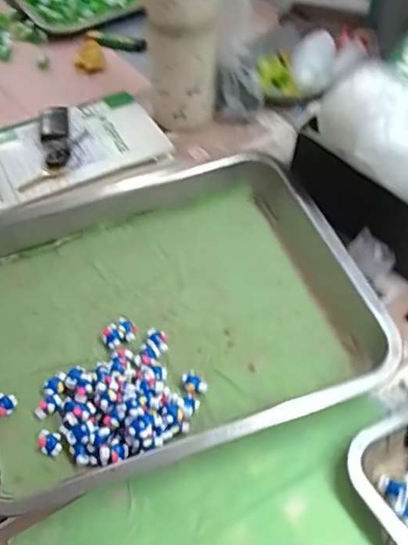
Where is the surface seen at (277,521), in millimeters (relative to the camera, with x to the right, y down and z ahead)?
(54, 179, 377)

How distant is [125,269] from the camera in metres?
0.515

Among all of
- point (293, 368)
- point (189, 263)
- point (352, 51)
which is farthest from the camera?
point (352, 51)

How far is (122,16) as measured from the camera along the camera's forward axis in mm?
819

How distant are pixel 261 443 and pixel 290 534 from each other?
0.069 m

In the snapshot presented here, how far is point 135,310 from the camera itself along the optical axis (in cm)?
48.7

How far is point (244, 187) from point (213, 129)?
0.125m

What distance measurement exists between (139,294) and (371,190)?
0.755 feet

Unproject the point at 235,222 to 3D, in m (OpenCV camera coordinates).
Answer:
(0.029, -0.046, 0.548)

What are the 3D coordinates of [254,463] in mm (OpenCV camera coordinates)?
(38, 145, 403)

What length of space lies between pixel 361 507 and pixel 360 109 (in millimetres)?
316

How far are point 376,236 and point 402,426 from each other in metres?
0.184

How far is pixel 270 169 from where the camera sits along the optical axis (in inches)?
22.19

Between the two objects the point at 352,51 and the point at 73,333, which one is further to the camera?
the point at 352,51

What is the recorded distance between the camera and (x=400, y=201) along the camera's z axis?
1.662ft

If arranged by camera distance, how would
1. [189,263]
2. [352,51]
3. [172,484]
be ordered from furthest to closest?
[352,51] > [189,263] > [172,484]

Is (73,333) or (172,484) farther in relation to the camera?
(73,333)

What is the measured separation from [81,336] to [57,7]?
1.834ft

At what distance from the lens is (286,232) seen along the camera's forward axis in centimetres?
53.9

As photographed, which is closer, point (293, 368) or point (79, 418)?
point (79, 418)

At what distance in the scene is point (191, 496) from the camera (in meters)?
0.387

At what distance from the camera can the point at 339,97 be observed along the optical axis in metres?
0.505

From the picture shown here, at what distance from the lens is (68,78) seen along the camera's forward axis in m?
0.776
